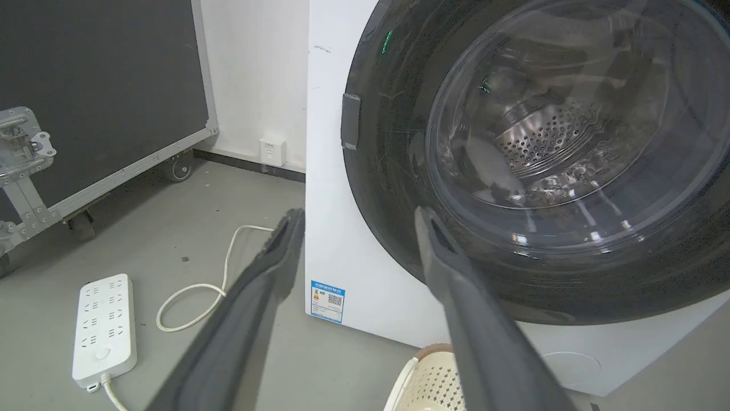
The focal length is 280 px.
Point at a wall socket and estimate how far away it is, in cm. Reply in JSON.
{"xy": [272, 143], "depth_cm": 103.5}
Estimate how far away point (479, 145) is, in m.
0.361
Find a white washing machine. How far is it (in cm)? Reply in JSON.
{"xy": [523, 115], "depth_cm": 33.3}
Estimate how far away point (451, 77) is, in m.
0.306
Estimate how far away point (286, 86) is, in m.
0.932
